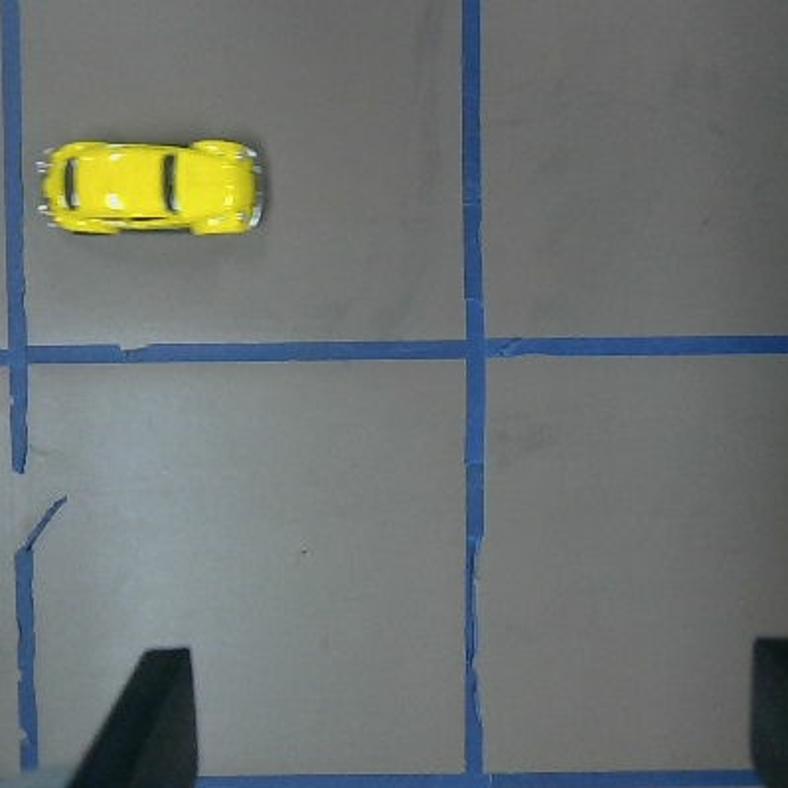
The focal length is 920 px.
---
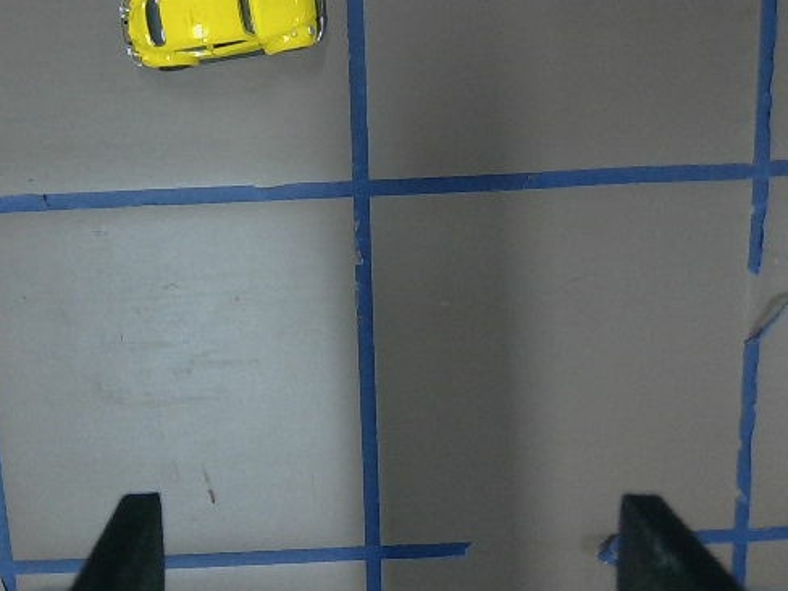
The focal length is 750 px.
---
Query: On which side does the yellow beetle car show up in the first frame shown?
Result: left
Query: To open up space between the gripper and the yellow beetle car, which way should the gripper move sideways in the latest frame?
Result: right
